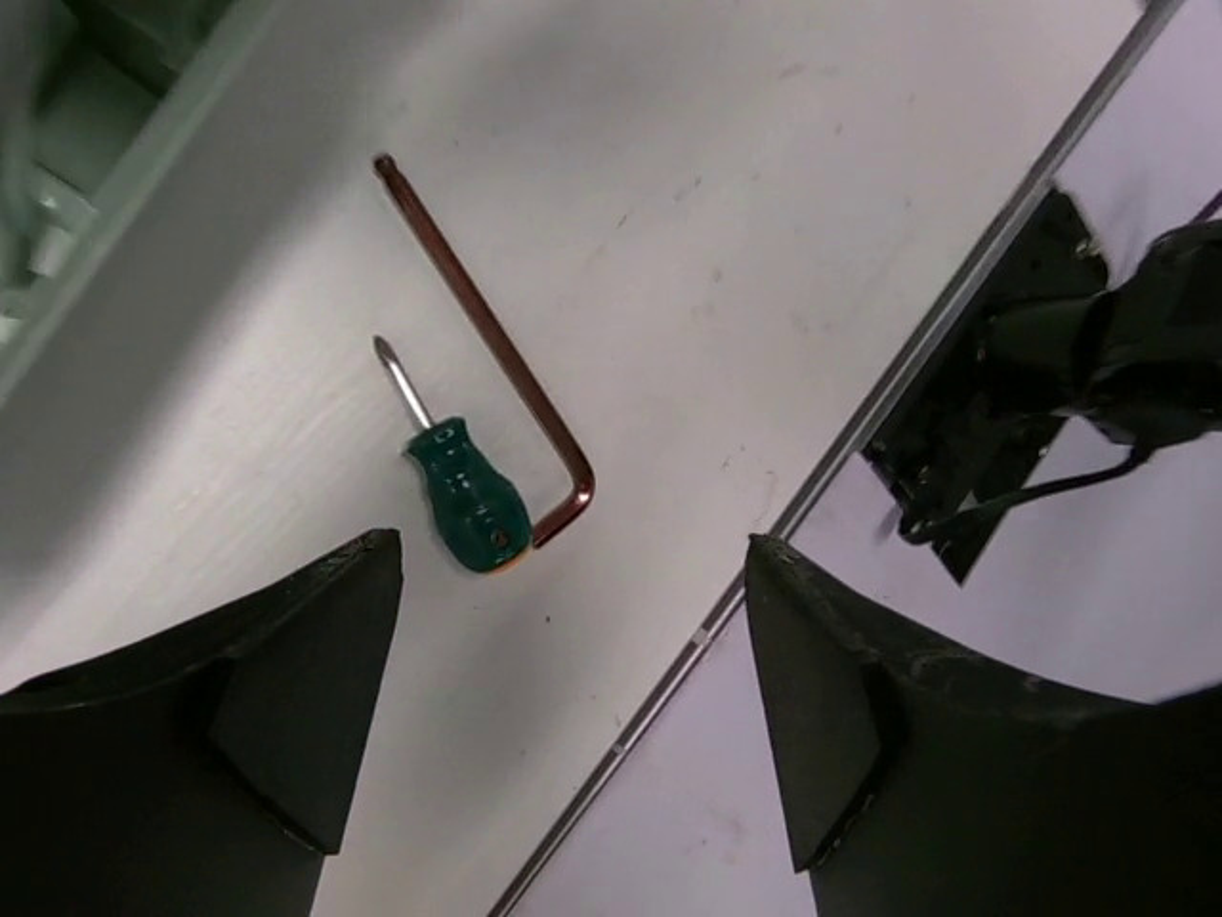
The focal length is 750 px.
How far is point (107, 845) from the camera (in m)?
0.065
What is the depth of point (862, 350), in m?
0.384
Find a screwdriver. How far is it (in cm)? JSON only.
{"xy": [482, 516], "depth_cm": 27.9}
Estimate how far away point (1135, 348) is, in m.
0.312
